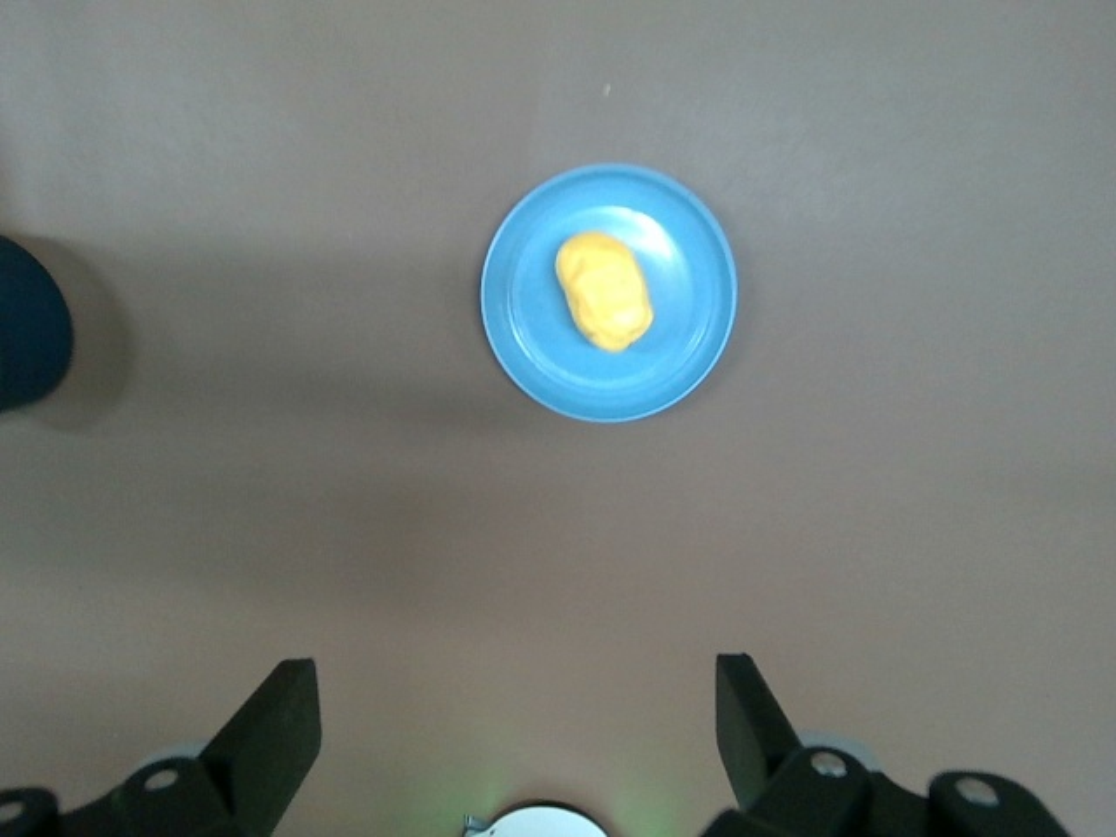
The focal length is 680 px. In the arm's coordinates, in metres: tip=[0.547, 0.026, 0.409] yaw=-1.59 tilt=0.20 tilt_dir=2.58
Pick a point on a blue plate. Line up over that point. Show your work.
Blue plate: pixel (586, 382)
Where the gripper would land: (594, 354)
Gap right in the picture ≈ -0.007 m
Gap up in the picture ≈ -0.023 m
Picture right, in the arm's axes = (cos(yaw), sin(yaw)) = (cos(-1.59), sin(-1.59)) = (-0.019, -1.000)
Picture up, in the arm's axes = (-sin(yaw), cos(yaw)) = (1.000, -0.019)
Move = gap right × picture right + gap up × picture up = -0.007 × (-0.019, -1.000) + (-0.023) × (1.000, -0.019) = (-0.023, 0.007) m
New position = tip + move = (0.547, 0.026) + (-0.023, 0.007) = (0.524, 0.033) m
Distance to move = √((-0.023)² + 0.007²) = 0.024 m
Lined up before moving (within 0.02 m)? 0.024 ≥ 0.02, so no
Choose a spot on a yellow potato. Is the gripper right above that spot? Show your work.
Yellow potato: pixel (598, 271)
Where the gripper would land: (594, 354)
Gap right in the picture ≈ 0.005 m
Gap up in the picture ≈ 0.069 m
Picture right, in the arm's axes = (cos(yaw), sin(yaw)) = (cos(-1.59), sin(-1.59)) = (-0.019, -1.000)
Picture up, in the arm's axes = (-sin(yaw), cos(yaw)) = (1.000, -0.019)
Move = gap right × picture right + gap up × picture up = 0.005 × (-0.019, -1.000) + 0.069 × (1.000, -0.019) = (0.069, -0.006) m
New position = tip + move = (0.547, 0.026) + (0.069, -0.006) = (0.616, 0.020) m
Distance to move = √(0.069² + (-0.006)²) = 0.069 m
Lined up (within 0.02 m)? 0.069 ≥ 0.02, so no
